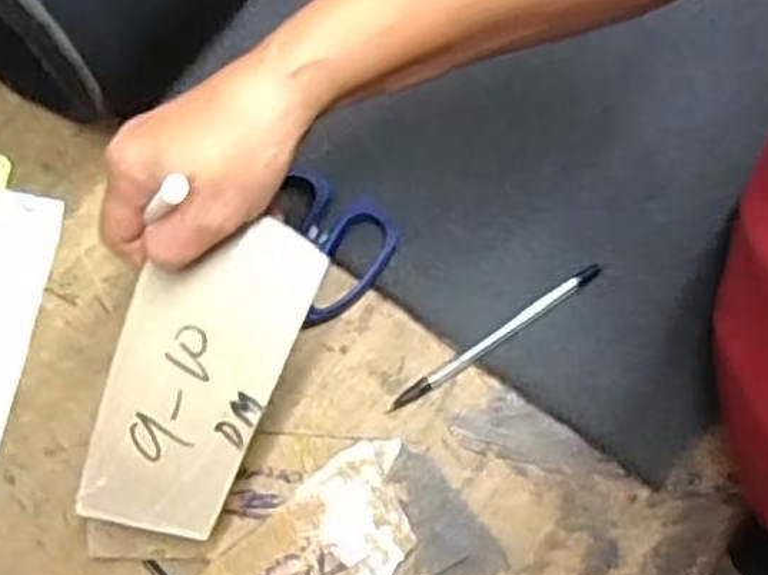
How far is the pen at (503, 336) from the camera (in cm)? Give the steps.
Edges: (388, 409), (602, 267)
True size across the line of sight: about 14.3 cm
Size in the image = sqrt((602 - 388)^2 + (409 - 267)^2) = 257 px
Focal length: about 890 px
Distance from the camera = focal length * true size / size in the image = 890 * 14.3 / 257 = 49.5 cm
